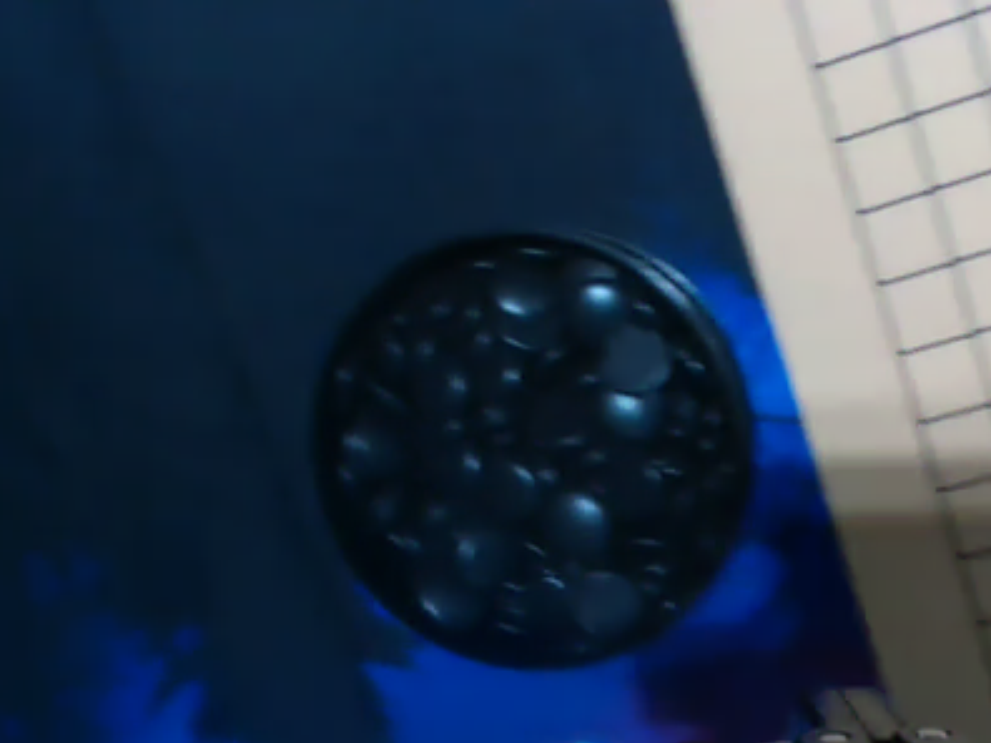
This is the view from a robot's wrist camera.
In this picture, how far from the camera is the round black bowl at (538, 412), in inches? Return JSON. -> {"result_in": 13.1}
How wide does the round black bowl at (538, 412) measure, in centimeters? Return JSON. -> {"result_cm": 12.9}
